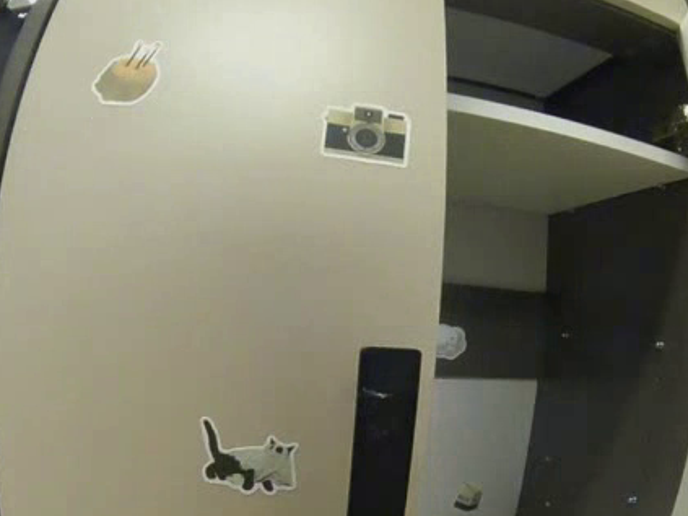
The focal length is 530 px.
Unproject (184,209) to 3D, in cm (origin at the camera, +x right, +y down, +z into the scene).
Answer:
(-8.3, -3.1, 26.4)

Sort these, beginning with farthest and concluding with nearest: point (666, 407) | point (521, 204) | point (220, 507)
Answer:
1. point (521, 204)
2. point (666, 407)
3. point (220, 507)

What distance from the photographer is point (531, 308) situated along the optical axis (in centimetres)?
58.1

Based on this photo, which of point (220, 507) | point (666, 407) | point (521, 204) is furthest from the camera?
point (521, 204)

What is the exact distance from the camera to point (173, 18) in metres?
0.271

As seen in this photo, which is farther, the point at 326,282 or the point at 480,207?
the point at 480,207

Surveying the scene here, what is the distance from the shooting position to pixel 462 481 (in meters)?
0.550

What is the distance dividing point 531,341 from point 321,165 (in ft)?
1.354

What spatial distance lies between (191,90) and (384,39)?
0.119 meters

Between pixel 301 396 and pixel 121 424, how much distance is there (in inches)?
3.97

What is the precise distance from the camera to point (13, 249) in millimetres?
245

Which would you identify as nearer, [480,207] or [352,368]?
[352,368]

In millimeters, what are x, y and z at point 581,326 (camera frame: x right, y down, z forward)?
(257, 75, 515)

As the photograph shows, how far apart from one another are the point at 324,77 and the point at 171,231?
131mm

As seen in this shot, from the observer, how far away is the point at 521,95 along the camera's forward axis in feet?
1.928

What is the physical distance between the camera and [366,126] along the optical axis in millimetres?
286

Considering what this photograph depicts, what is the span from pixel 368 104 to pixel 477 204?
0.313m

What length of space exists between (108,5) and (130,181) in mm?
139

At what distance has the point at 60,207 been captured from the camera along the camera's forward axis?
0.252 m

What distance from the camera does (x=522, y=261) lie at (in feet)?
1.914

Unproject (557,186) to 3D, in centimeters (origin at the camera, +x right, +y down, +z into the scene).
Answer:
(20.3, -8.4, 46.8)

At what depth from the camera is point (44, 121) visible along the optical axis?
0.253 metres

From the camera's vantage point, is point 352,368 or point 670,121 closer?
point 352,368
